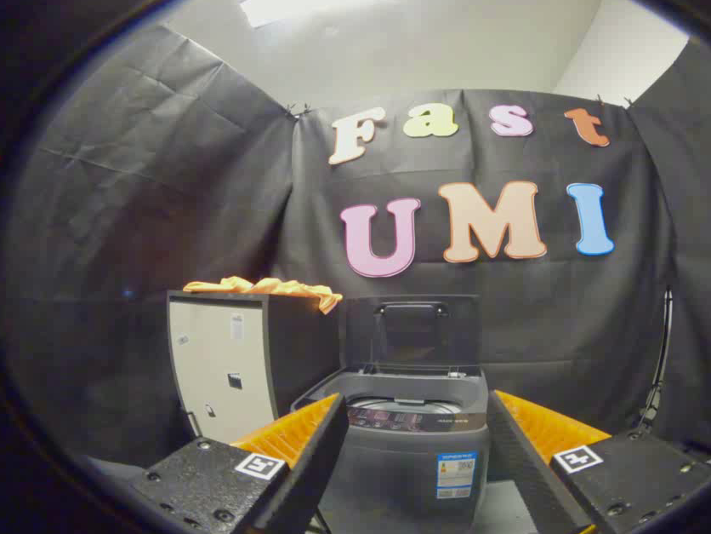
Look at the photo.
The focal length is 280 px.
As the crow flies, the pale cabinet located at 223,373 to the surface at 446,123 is 1.184 m.
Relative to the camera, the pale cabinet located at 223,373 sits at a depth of 0.497 m.
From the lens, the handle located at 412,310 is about 0.658 m away.
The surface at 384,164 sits 1.010 m from the camera.
